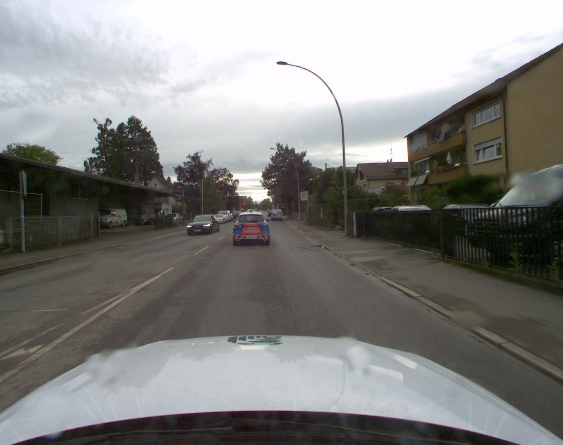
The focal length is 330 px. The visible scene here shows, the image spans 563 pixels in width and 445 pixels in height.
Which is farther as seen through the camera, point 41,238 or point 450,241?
point 41,238

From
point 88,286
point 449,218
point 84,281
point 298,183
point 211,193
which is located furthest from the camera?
point 211,193

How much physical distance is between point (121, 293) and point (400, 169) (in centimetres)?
6347

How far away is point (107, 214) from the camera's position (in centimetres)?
3020

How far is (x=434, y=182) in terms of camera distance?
107ft

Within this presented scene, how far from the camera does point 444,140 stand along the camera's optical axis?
3052 centimetres

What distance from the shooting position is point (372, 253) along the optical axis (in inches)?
448

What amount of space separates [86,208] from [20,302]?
24.2m

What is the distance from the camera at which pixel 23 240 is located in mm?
12590

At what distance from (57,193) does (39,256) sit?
44.5 feet

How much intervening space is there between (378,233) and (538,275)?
8.67m

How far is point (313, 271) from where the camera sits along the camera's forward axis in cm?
839

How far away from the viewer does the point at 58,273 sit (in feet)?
27.9

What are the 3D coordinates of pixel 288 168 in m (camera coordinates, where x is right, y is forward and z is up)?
(0.86, 53.53, 8.63)

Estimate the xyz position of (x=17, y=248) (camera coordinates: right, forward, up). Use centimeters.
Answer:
(-1084, 1253, -105)

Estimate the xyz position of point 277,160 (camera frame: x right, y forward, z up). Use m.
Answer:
(-0.91, 55.21, 10.25)

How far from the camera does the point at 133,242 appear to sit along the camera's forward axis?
738 inches

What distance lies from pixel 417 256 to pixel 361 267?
2028 millimetres

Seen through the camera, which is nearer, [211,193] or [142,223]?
[142,223]

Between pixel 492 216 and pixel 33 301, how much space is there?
9.16 meters

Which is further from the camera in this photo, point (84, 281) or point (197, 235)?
point (197, 235)

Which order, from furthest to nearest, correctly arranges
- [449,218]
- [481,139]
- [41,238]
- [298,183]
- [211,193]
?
[211,193], [298,183], [481,139], [41,238], [449,218]

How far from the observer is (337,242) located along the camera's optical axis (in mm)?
15638
